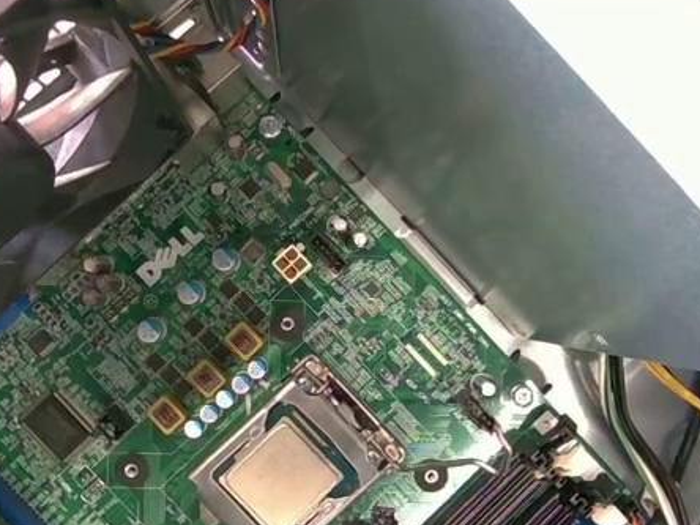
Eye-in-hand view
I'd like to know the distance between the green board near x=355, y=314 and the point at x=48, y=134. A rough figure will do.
5 in

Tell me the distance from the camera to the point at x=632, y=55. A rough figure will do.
3 in

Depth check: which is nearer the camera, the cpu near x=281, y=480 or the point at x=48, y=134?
the point at x=48, y=134

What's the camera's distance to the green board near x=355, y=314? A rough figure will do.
9 in

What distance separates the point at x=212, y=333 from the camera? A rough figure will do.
9 in

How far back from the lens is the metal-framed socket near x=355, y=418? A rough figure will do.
9 in

